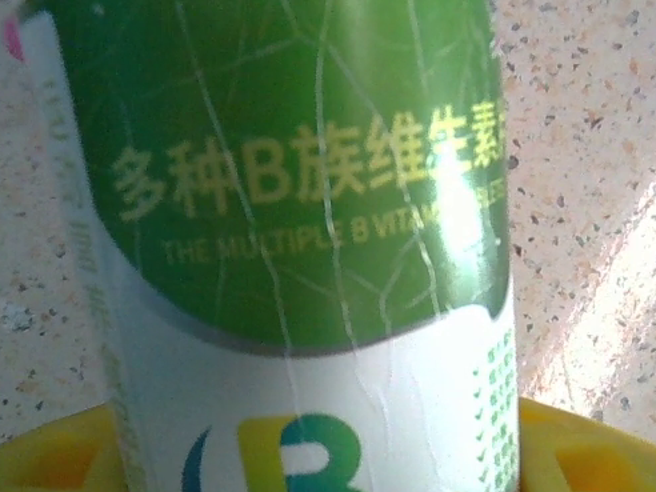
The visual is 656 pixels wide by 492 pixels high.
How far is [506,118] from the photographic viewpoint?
0.444ft

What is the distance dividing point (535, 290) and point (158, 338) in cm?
11.5

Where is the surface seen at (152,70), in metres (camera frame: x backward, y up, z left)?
(-0.037, 0.013, 0.013)

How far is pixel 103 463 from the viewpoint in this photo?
0.066m

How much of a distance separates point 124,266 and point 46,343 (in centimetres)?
11.4

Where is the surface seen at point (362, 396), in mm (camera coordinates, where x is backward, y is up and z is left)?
(-44, -13, -3)

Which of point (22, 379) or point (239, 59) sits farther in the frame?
point (22, 379)

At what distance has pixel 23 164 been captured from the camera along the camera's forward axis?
0.137 m

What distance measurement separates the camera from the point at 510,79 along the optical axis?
135 millimetres

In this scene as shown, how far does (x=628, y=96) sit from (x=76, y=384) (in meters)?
0.165

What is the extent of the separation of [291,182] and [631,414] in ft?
0.444

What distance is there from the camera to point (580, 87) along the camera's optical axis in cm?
13.5

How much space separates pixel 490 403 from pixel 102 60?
4.7cm

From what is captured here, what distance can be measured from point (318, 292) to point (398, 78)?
0.018 meters

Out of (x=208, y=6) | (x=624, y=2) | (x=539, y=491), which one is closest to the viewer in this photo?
(x=208, y=6)

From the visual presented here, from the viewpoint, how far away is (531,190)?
0.444 ft

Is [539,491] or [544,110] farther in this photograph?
[544,110]

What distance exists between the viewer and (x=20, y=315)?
13.8 cm

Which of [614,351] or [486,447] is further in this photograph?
[614,351]

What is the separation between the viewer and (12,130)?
0.137 m

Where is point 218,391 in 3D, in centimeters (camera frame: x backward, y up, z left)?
(-4.4, -1.2, 0.9)

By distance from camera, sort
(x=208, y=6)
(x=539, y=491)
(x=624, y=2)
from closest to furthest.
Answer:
(x=208, y=6), (x=539, y=491), (x=624, y=2)

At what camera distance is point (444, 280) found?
0.045m
